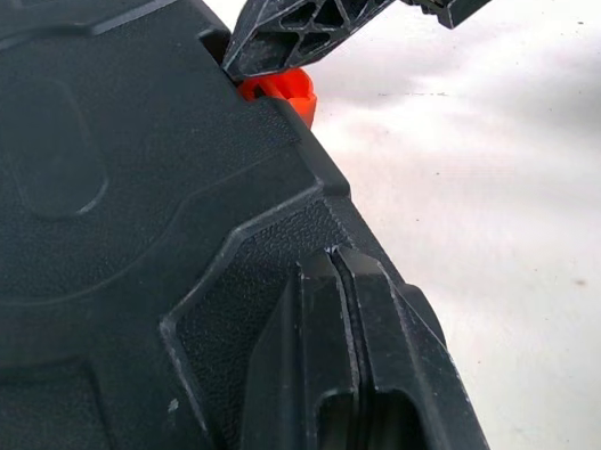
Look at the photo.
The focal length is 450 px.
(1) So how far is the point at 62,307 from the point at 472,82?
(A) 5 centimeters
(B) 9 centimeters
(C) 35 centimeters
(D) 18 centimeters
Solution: D
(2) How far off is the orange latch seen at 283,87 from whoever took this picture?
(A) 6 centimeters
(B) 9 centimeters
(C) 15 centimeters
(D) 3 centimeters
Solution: C
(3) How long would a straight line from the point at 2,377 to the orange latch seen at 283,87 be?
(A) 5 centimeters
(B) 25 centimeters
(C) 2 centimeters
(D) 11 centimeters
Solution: D
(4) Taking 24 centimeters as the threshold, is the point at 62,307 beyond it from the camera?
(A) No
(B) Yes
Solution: A
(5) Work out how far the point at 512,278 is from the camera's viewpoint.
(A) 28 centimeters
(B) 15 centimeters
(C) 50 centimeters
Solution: B
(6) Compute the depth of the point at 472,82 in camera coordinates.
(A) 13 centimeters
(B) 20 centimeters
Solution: B
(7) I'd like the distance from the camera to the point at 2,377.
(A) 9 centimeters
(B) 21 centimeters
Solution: A
